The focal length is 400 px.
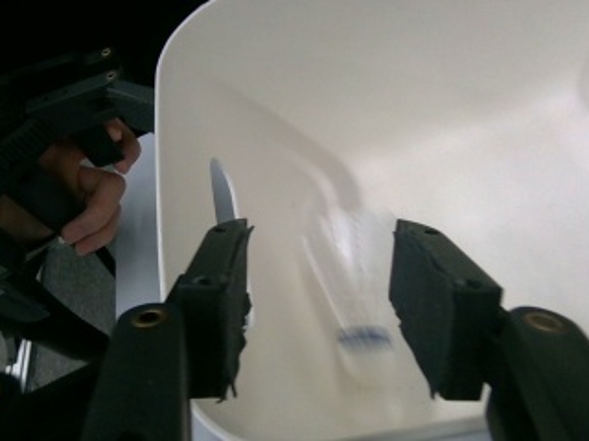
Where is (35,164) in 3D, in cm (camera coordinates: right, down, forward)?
(-14.1, -3.1, 21.2)

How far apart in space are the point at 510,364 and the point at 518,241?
0.631 ft

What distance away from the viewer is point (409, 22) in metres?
0.208

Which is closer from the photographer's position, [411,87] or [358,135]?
[411,87]

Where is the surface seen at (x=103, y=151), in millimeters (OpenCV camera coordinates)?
(-106, -38, 218)

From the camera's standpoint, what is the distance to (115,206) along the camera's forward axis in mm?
249

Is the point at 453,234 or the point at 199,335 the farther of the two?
the point at 453,234

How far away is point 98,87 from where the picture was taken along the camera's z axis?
18.5 centimetres

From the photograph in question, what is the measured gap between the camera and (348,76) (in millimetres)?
225

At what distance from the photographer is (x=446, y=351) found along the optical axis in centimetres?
7.5

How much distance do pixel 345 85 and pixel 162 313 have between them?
7.61 inches

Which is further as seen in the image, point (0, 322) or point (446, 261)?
point (0, 322)

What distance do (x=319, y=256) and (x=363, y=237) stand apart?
3.1 cm

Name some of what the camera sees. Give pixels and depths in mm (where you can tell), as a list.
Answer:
- blue band (365,337)
- bin (462,111): 262 mm

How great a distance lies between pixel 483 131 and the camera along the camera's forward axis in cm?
26.6

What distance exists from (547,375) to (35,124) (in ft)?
0.709

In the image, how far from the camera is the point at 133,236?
1.072 ft

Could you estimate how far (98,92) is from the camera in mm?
187
